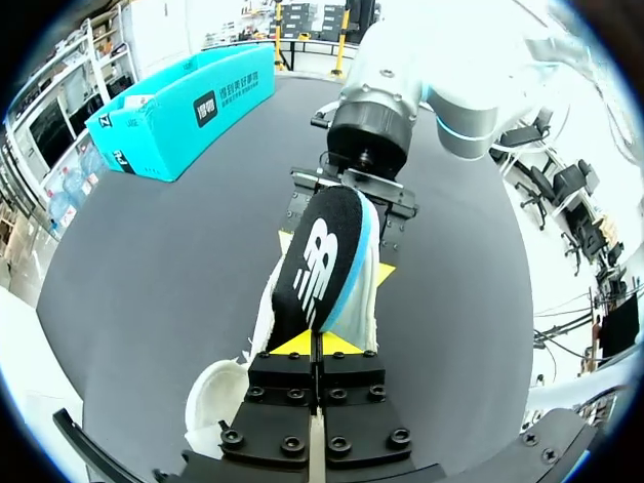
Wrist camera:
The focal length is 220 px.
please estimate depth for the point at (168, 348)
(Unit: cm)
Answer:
About 17.7 centimeters
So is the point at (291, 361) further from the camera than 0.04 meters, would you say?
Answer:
Yep
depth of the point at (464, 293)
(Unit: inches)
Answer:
About 9.9 inches
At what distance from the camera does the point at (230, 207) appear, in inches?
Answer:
About 11.1 inches
